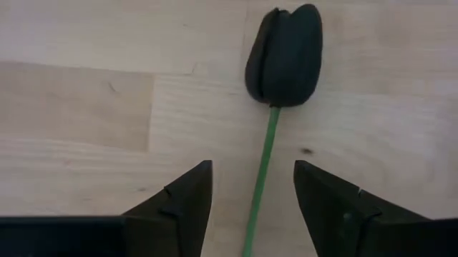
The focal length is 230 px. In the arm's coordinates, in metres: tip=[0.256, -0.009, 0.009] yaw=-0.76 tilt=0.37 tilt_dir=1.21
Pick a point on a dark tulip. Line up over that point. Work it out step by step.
Dark tulip: at (284, 54)
Going straight down, the gripper lands at: (254, 162)
Gap right in the image ≈ 0.015 m
Gap up in the image ≈ 0.053 m
Image right, in the arm's axes = (cos(yaw), sin(yaw)) = (cos(-0.76), sin(-0.76)) = (0.725, -0.689)
Image up, in the arm's axes = (-sin(yaw), cos(yaw)) = (0.689, 0.725)
Move = gap right × image right + gap up × image up = 0.015 × (0.725, -0.689) + 0.053 × (0.689, 0.725) = (0.047, 0.028) m
New position = tip + move = (0.256, -0.009) + (0.047, 0.028) = (0.303, 0.019) m
Length of the move = √(0.047² + 0.028²) = 0.055 m
Lined up to begin with (within 0.02 m)? 0.055 ≥ 0.02, so no
